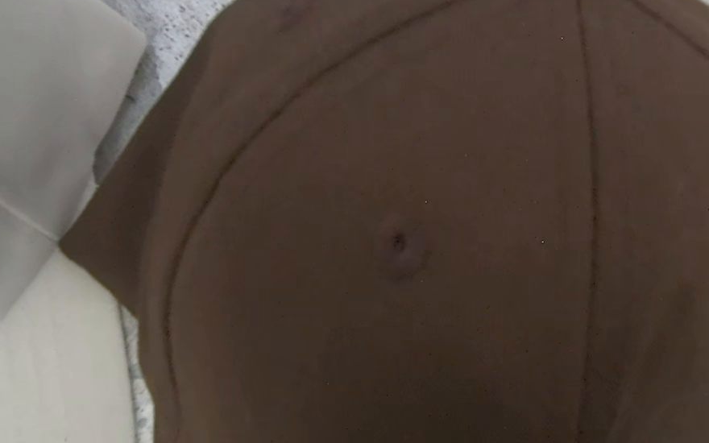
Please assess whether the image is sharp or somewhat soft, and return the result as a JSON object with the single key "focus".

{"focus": "somewhat soft"}

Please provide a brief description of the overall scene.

A brown item with curved seams and a small round eyelet fills most of the view. Pale grey and off-white shapes appear along the left side, with a speckled light surface visible between them.

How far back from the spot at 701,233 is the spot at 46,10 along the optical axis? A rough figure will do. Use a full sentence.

The front-to-back separation from the spot at 701,233 back to the spot at 46,10 is 3 in.

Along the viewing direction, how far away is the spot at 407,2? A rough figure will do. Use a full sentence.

The spot at 407,2 appears at a camera distance of 4 in.

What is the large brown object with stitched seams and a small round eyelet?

A brown cap

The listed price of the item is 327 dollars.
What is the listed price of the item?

The listed price of the item is 327 dollars.

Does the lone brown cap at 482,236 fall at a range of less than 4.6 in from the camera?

Yes.

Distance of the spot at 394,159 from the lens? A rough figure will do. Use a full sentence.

The range from the camera to the spot at 394,159 is 3 in.

